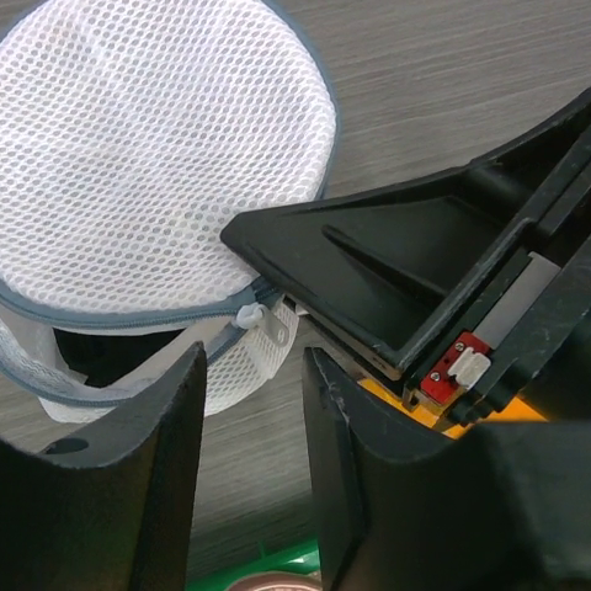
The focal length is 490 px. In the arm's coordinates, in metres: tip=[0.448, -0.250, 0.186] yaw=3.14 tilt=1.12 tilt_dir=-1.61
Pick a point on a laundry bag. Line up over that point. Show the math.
Laundry bag: at (133, 160)
Where the gripper would land: (240, 388)
Gap right in the picture ≈ -0.044 m
Gap up in the picture ≈ 0.072 m
Picture right, in the arm's axes = (cos(yaw), sin(yaw)) = (cos(3.14), sin(3.14)) = (-1.000, 0.002)
Picture up, in the arm's axes = (-sin(yaw), cos(yaw)) = (-0.002, -1.000)
Move = gap right × picture right + gap up × picture up = -0.044 × (-1.000, 0.002) + 0.072 × (-0.002, -1.000) = (0.044, -0.072) m
Target = tip + move = (0.448, -0.250) + (0.044, -0.072) = (0.492, -0.322) m
Distance to move = √(0.044² + (-0.072)²) = 0.084 m
Lined up before moving (within 0.02 m)? 0.084 ≥ 0.02, so no
